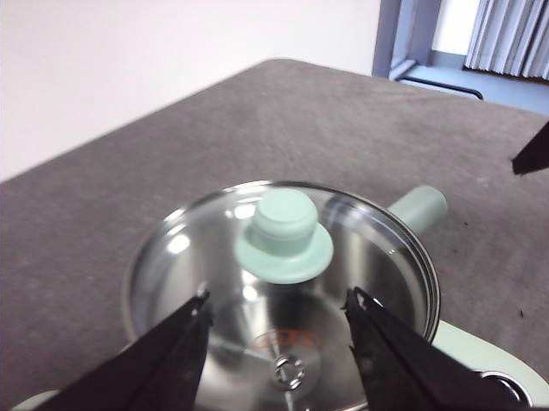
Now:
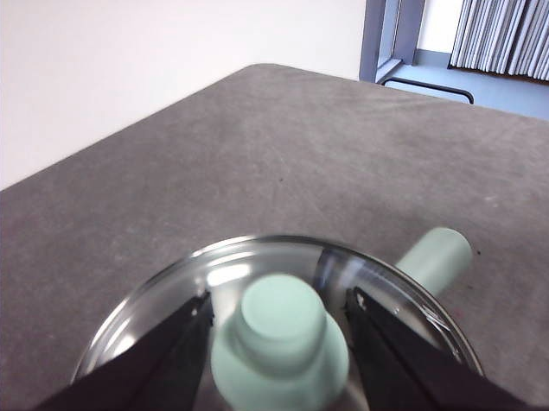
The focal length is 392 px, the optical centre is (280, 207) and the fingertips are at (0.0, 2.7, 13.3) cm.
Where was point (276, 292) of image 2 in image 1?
[284, 198]
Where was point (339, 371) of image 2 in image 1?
[326, 253]
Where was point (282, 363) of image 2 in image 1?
[285, 238]
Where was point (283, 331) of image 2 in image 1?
[287, 217]
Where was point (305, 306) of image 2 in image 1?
[303, 205]
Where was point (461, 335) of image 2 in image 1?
[428, 257]
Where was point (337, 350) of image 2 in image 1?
[325, 243]
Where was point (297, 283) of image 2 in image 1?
[299, 193]
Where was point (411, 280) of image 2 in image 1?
[389, 213]
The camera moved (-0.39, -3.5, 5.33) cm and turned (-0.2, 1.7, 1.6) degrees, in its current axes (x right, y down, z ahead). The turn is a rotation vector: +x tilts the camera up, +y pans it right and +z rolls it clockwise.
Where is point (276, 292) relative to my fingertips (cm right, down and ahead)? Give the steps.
Same point in image 1: (284, 198)
Lens distortion: small
Corrected for the turn = (284, 198) rotated by (0.2, -1.7, -1.6) degrees = (272, 197)
Disparity in y = 197 - 292 = -95 px
Pixels from centre = 197 - 207 = -10 px
Depth = (focal length * move down - pixels from centre * move ahead) / disparity = (392 * (-3.5) - (-10) * 5.33) / (-95) = (-1372 - (-53.3)) / (-95) = -1318.7 / (-95) = 13.9 cm
Right of the camera = (x - centre x) * depth / focal length = (276 - 280) * 13.9 / 392 = -0.1 cm
Down from the camera = (y - centre y) * depth / focal length = (292 - 207) * 13.9 / 392 = 3.0 cm
Offset = (right, down, depth) - fingertips = (-0.1, 3.0, 13.9) - (0.0, 2.7, 13.3) = (-0.1, 0.3, 0.6) cm
Would the fingertips close on that exact spot? yes
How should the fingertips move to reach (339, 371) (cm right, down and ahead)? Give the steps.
Same point in image 1: (326, 253)
Lens distortion: small
Corrected for the turn = (326, 253) rotated by (0.2, -1.7, -1.6) degrees = (315, 250)
Disparity in y = 250 - 371 = -121 px
Pixels from centre = 250 - 207 = 43 px
Depth = (focal length * move down - pixels from centre * move ahead) / disparity = (392 * (-3.5) - 43 * 5.33) / (-121) = (-1372 - 229.19) / (-121) = -1601.19 / (-121) = 13.2 cm
Right of the camera = (x - centre x) * depth / focal length = (339 - 280) * 13.2 / 392 = 2.0 cm
Down from the camera = (y - centre y) * depth / focal length = (371 - 207) * 13.2 / 392 = 5.5 cm
Offset = (right, down, depth) - fingertips = (2.0, 5.5, 13.2) - (0.0, 2.7, 13.3) = (2.0, 2.8, -0.1) cm
Would the fingertips close on that exact spot? no
